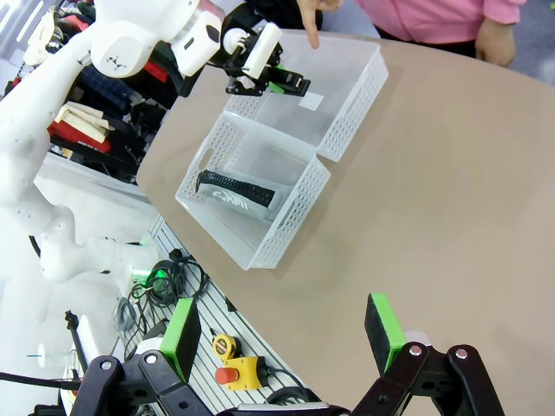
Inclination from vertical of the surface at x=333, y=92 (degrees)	89
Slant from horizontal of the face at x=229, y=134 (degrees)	82
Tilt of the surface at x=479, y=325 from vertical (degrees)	90
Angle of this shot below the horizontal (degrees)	49
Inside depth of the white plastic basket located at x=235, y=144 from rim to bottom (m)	0.071
